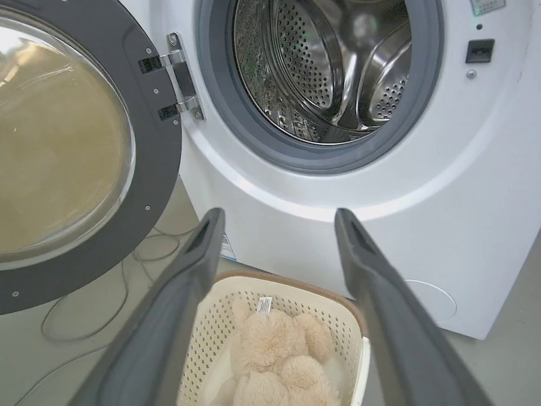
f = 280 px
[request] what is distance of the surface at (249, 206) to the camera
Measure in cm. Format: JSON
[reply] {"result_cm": 55.0}
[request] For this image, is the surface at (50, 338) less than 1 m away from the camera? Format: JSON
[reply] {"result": true}
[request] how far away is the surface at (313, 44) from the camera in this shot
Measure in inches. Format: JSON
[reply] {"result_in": 26.8}
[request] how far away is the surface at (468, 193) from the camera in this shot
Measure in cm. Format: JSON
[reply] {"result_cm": 32.7}
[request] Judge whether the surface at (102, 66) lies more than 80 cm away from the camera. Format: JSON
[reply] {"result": false}
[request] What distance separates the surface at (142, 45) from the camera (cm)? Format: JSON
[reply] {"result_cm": 39.7}
